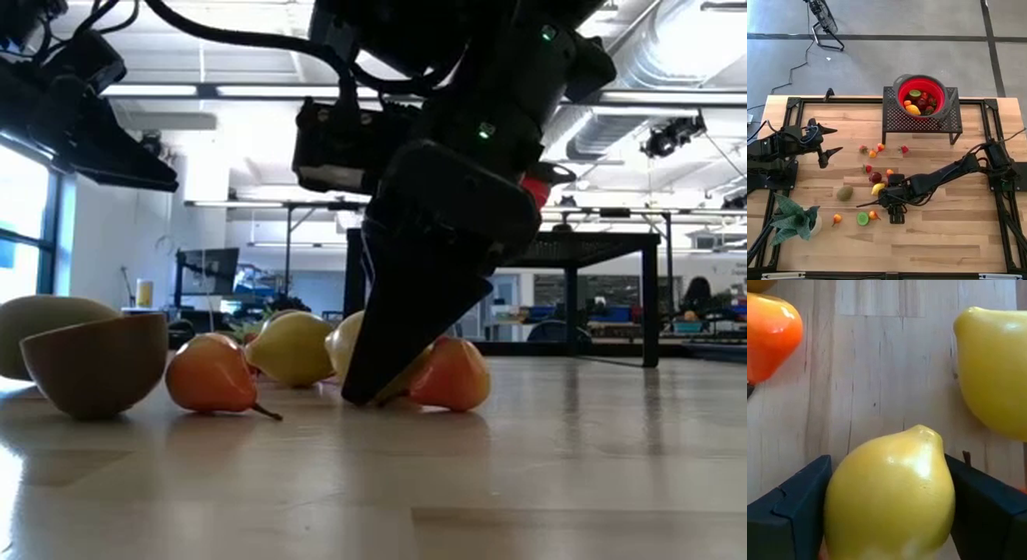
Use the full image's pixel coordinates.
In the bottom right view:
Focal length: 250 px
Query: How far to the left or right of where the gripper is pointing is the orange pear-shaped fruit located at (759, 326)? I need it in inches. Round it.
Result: left: 2 inches
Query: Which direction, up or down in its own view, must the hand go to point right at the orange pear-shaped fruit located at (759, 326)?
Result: up
